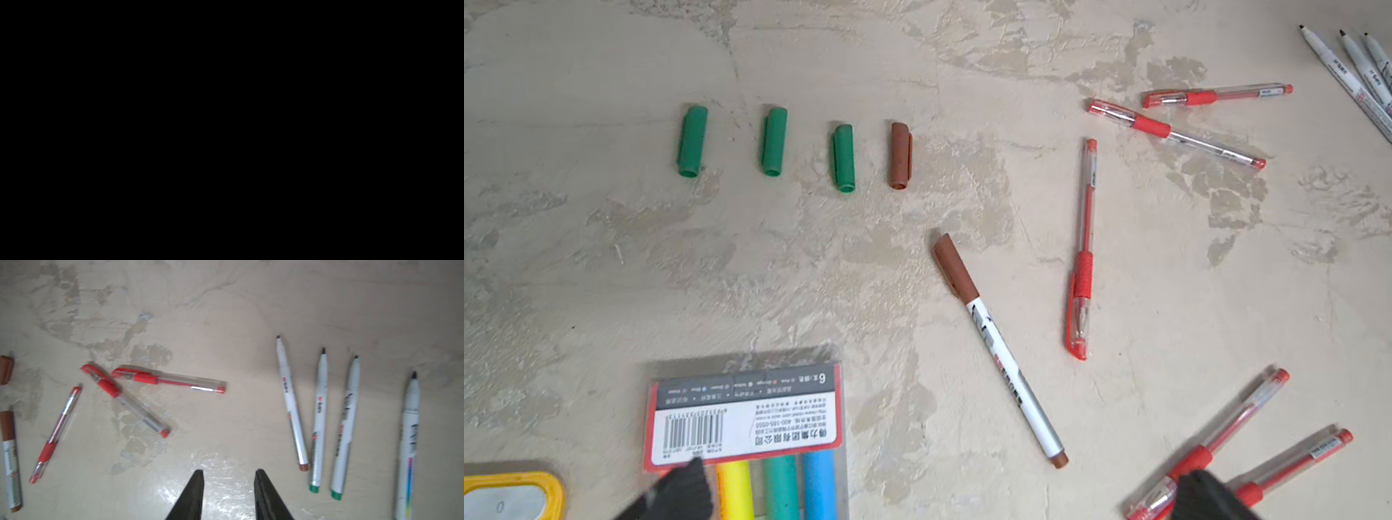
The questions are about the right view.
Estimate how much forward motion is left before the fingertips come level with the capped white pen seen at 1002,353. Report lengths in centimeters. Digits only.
17.2
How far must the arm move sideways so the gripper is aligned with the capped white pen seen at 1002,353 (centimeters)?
3.4 right
